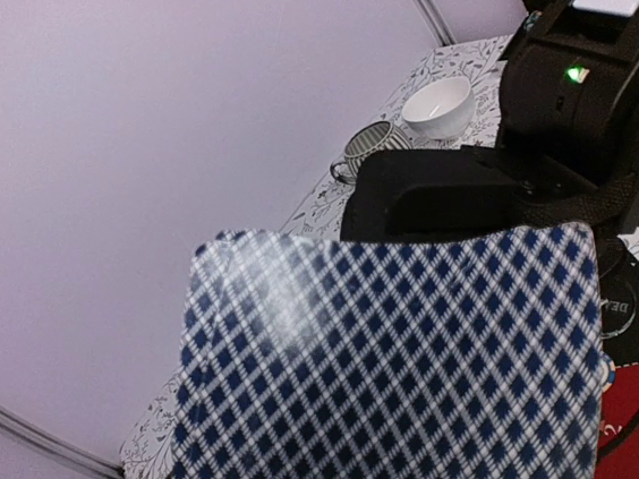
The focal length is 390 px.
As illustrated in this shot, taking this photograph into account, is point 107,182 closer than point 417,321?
No

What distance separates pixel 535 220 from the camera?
0.116m

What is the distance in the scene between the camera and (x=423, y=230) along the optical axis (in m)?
0.130

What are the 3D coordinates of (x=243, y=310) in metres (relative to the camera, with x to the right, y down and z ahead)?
(-0.012, 0.011, 0.060)

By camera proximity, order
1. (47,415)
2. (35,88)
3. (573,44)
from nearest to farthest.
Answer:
(573,44) < (35,88) < (47,415)

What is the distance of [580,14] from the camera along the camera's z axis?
12.5 centimetres

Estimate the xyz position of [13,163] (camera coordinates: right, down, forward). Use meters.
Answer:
(-0.439, -0.108, 0.426)

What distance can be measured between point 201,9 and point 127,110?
20.9 cm

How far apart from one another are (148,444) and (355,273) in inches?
25.08

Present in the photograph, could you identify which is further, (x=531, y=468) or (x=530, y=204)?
(x=530, y=204)

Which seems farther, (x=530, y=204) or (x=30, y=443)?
(x=30, y=443)

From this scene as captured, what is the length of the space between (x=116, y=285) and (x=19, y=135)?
0.901 ft

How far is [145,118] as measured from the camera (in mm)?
532

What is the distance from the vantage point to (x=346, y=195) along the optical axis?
0.640m

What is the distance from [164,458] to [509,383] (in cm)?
59.3

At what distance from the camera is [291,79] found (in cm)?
66.1

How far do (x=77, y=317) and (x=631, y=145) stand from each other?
0.655m

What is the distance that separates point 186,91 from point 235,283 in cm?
58.8

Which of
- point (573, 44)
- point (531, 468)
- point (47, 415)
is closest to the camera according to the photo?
point (531, 468)

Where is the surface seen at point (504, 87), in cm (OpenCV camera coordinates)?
(8.7, -7.2, 15.8)

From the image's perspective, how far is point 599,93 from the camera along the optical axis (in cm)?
10.8

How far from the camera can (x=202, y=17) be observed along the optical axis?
54.7 cm

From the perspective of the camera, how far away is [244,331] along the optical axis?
0.194ft
